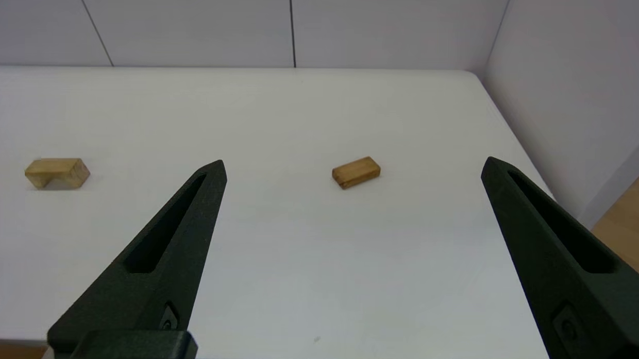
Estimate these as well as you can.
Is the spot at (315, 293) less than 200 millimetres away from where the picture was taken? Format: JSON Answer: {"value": false}
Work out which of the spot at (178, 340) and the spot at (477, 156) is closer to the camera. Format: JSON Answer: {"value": "spot at (178, 340)"}
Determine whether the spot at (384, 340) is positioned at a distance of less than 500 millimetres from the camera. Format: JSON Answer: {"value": true}
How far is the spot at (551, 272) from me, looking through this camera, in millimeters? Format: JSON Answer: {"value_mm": 83}
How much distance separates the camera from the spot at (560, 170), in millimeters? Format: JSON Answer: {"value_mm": 476}
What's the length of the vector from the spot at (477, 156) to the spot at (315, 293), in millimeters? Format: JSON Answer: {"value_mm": 322}
